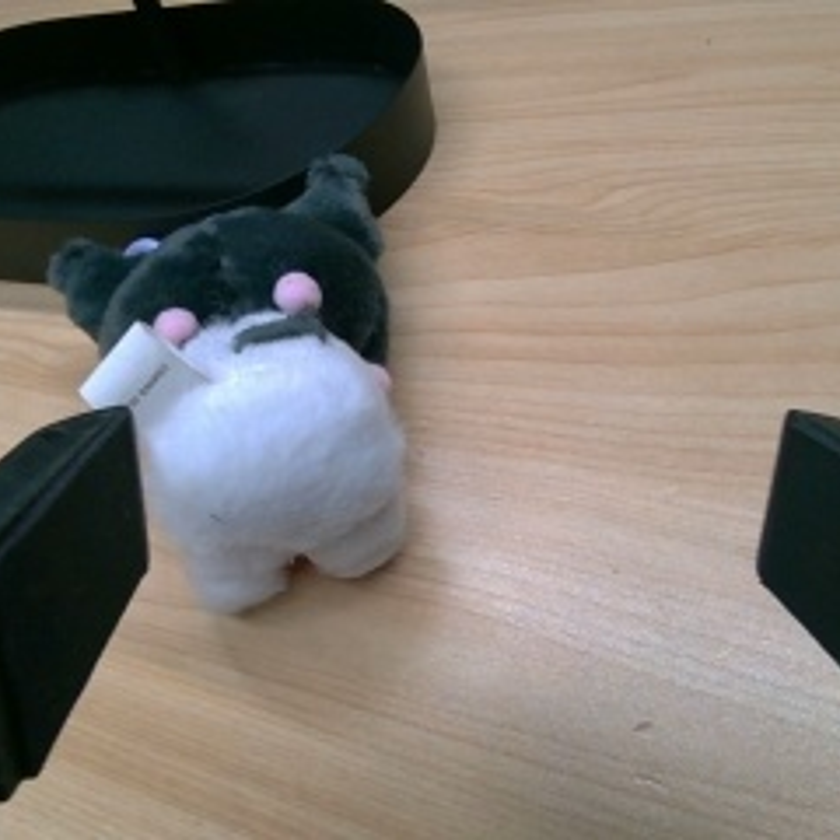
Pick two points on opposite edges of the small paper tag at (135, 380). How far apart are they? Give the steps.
Actual size ~ 1.3 cm
Edges: (108, 353), (162, 407)
Apparent size = sqrt((162 - 108)**2 + (407 - 353)**2) = 76 px
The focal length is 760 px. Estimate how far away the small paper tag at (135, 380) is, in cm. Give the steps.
Depth = focal length * actual size / apparent size = 760 * 1.3 / 76 = 13.0 cm
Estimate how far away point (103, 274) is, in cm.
20.6
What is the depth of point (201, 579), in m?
0.155
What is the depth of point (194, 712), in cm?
15.6
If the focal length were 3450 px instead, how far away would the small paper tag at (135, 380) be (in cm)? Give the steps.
Depth = focal length * actual size / apparent size = 3450 * 1.3 / 76 = 59.0 cm
